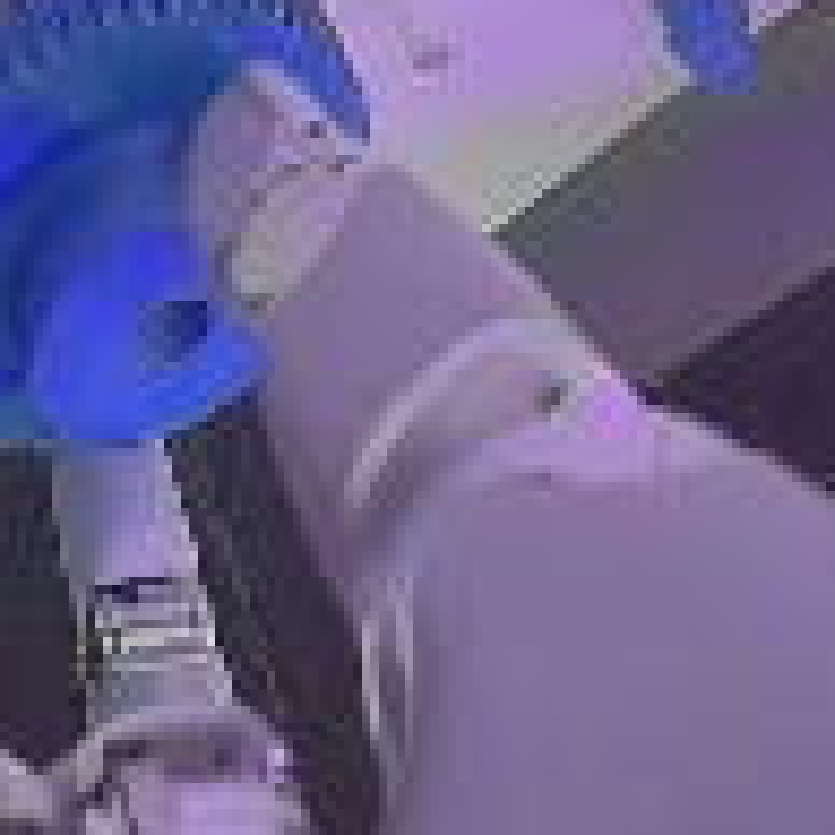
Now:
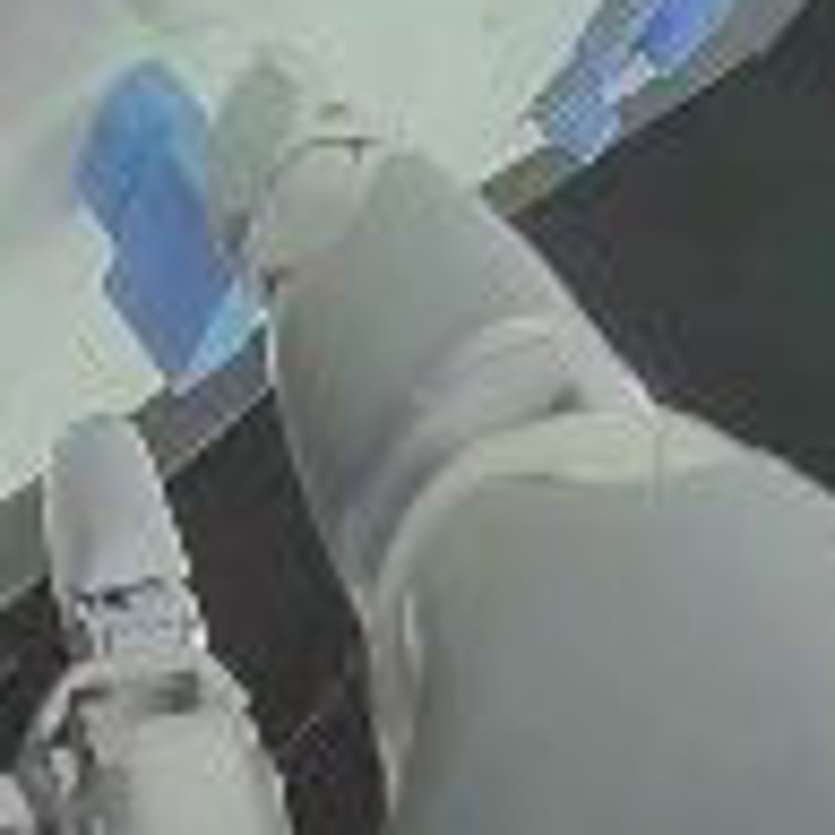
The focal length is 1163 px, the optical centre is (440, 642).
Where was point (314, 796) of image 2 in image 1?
out of view
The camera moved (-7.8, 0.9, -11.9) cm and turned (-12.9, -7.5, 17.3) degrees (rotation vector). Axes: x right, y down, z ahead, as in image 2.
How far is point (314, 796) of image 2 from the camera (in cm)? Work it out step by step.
Match in image 1: out of view, so can't triangulate
Depth by eye ≈ 86.8 cm
